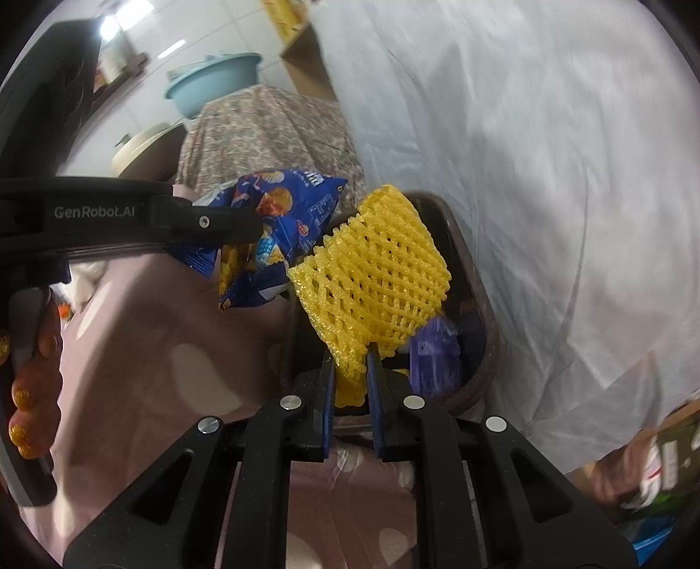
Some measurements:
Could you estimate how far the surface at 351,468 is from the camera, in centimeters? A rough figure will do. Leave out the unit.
27
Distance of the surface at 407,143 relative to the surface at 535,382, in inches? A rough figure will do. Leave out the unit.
15
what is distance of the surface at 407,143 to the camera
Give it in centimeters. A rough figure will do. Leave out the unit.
37
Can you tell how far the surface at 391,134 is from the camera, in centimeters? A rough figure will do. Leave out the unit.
39
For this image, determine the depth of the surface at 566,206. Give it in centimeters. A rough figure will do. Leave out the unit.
13
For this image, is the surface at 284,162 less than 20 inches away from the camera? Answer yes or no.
no
